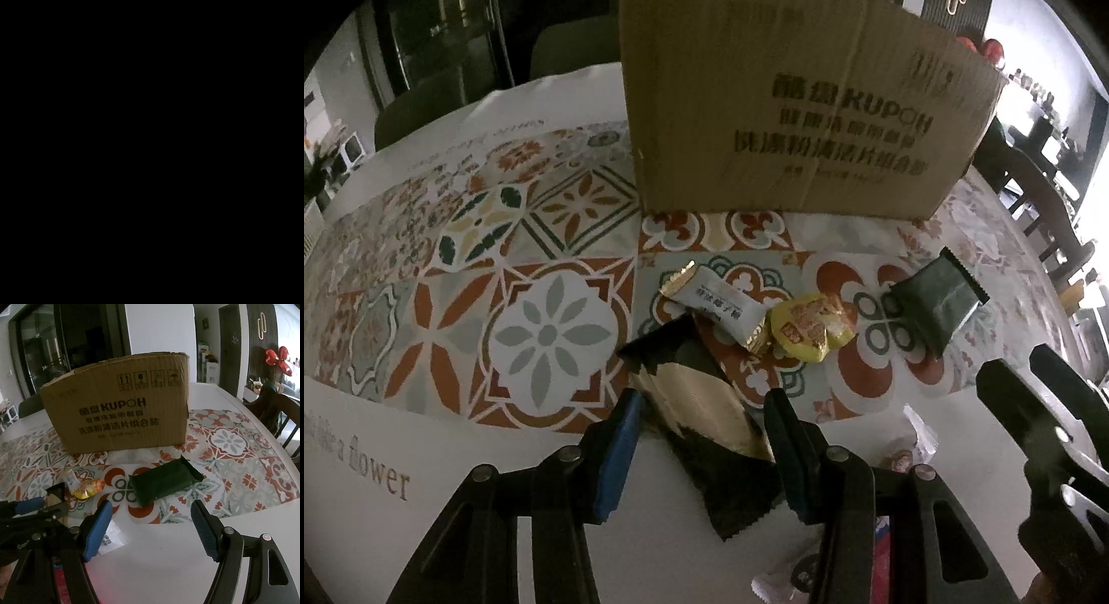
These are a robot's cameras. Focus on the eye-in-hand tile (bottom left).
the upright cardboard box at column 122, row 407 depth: 19.2 cm
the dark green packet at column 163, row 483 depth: 17.8 cm
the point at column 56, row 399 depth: 17.3 cm
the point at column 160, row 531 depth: 14.1 cm
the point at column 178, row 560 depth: 11.3 cm
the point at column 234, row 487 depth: 16.9 cm
